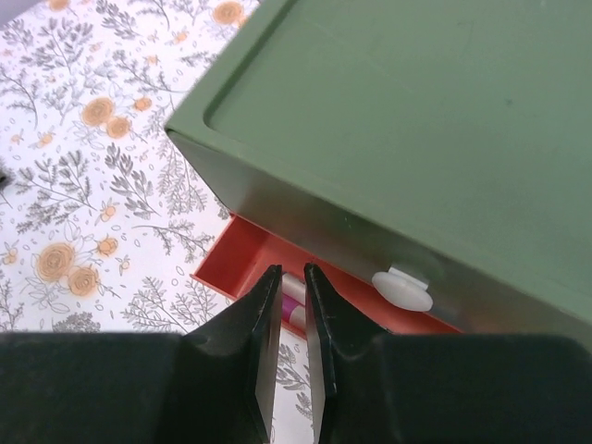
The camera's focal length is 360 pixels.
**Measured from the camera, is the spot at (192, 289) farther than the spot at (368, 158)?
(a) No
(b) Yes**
b

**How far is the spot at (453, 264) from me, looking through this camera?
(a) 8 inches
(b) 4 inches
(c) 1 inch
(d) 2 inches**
b

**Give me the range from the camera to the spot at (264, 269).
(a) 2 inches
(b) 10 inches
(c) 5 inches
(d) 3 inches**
b

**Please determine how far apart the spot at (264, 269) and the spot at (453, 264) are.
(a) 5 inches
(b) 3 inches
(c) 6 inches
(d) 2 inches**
c

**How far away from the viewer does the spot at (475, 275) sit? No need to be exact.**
4 inches

